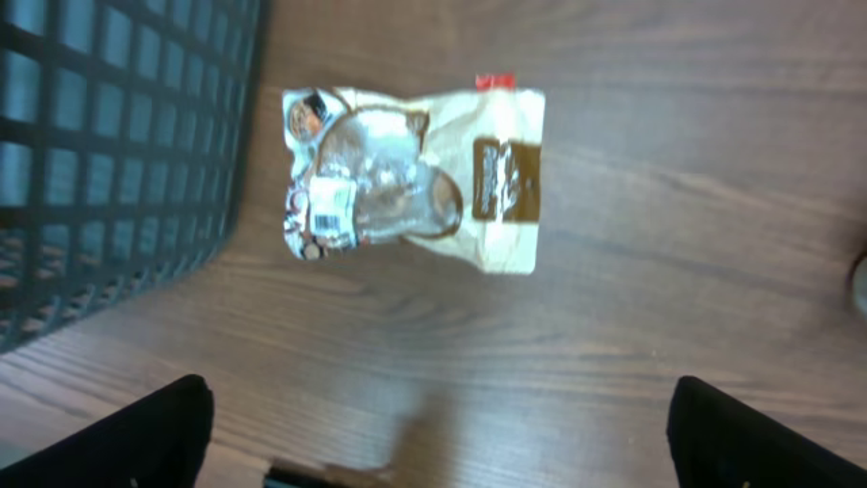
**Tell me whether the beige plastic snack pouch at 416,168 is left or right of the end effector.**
Confirmed: left.

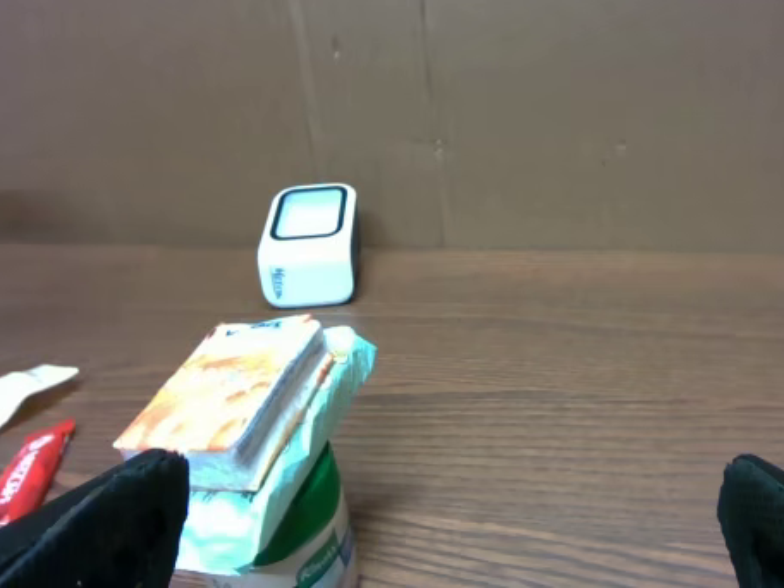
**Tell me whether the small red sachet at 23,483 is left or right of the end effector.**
Confirmed: left.

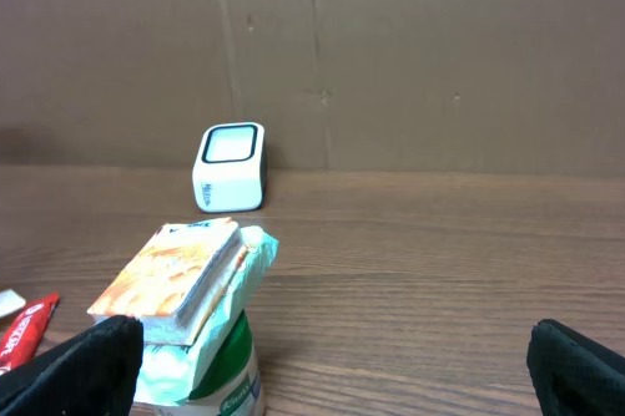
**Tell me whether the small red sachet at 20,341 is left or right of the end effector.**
Confirmed: left.

